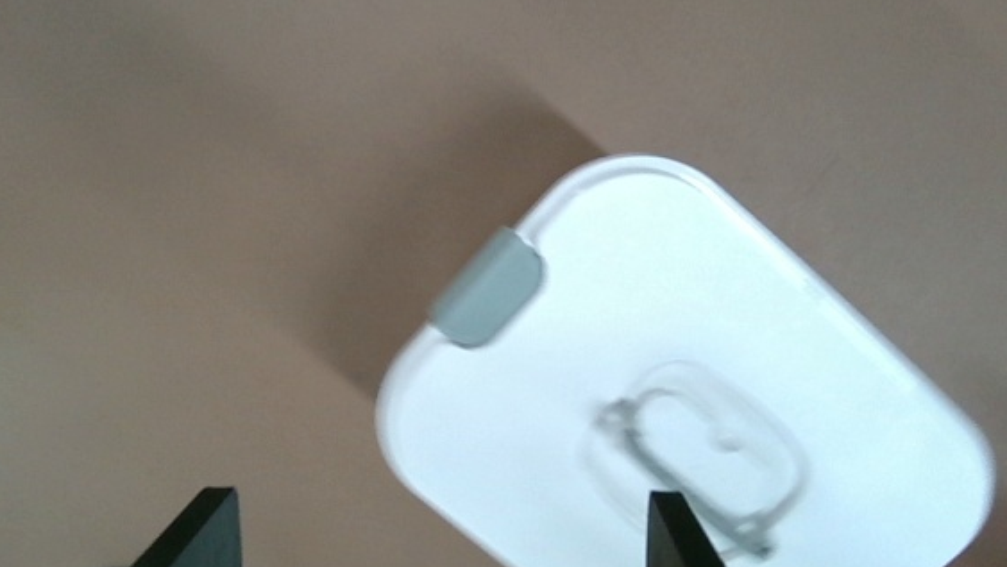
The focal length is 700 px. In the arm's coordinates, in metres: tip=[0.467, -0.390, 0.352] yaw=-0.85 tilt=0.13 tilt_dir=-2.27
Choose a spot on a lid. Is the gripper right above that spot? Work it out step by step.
Lid: pixel (634, 342)
Where the gripper would land: (459, 305)
Error right in the image: about 0.092 m
Error up in the image: about -0.025 m
Image right, in the arm's axes = (cos(yaw), sin(yaw)) = (cos(-0.85), sin(-0.85)) = (0.660, -0.751)
Image up, in the arm's axes = (-sin(yaw), cos(yaw)) = (0.751, 0.660)
Move = error right * image right + error up * image up = 0.092 * (0.660, -0.751) + (-0.025) * (0.751, 0.660) = (0.042, -0.086) m
Goal = tip + move = (0.467, -0.390) + (0.042, -0.086) = (0.509, -0.476) m
Length of the move = sqrt(0.042^2 + (-0.086)^2) = 0.096 m
Lined up (within 0.02 m)? 0.096 >= 0.02, so no
